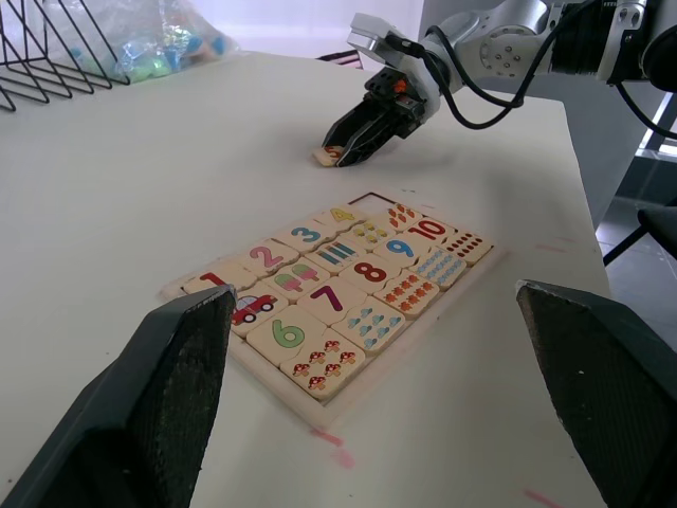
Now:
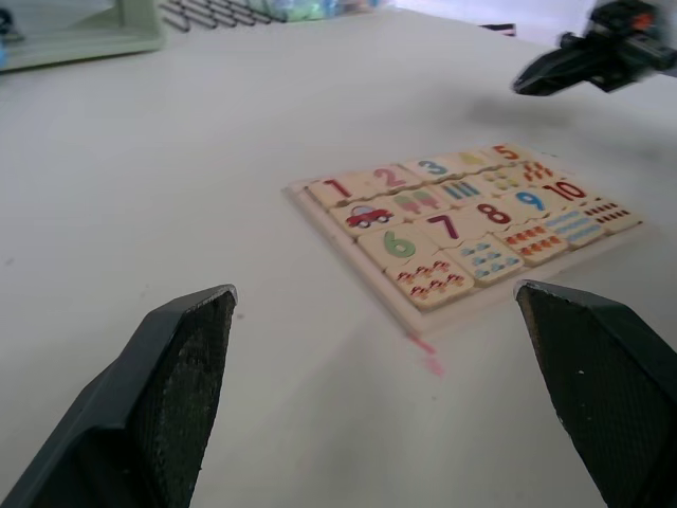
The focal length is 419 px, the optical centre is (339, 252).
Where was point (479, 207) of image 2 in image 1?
[356, 269]
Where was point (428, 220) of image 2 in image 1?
[311, 296]
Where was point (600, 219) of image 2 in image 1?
[460, 253]
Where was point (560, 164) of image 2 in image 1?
[419, 200]
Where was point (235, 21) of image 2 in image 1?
[70, 90]
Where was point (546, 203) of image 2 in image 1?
[413, 248]
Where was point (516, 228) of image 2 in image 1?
[392, 282]
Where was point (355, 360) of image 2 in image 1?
[268, 480]
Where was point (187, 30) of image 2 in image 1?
[15, 109]
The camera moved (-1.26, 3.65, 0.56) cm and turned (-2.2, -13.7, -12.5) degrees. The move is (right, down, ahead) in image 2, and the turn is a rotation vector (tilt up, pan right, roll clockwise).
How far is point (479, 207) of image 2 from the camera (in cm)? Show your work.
In image 1: (356, 269)
Lens distortion: small
Corrected for the turn = (356, 269) rotated by (2.2, 13.7, 12.5) degrees = (456, 268)
Disparity in y = 268 - 207 = 61 px
Pixels from centre = 268 - 252 = 16 px
Depth = (focal length * move down - pixels from centre * move ahead) / disparity = (419 * 3.65 - 16 * 0.56) / 61 = (1529.35 - 8.96) / 61 = 1520.39 / 61 = 24.9 cm
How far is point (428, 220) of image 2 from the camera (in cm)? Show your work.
In image 1: (311, 296)
Lens distortion: small
Corrected for the turn = (311, 296) rotated by (2.2, 13.7, 12.5) degrees = (404, 284)
Disparity in y = 284 - 220 = 64 px
Pixels from centre = 284 - 252 = 32 px
Depth = (focal length * move down - pixels from centre * move ahead) / disparity = (419 * 3.65 - 32 * 0.56) / 64 = (1529.35 - 17.92) / 64 = 1511.43 / 64 = 23.6 cm
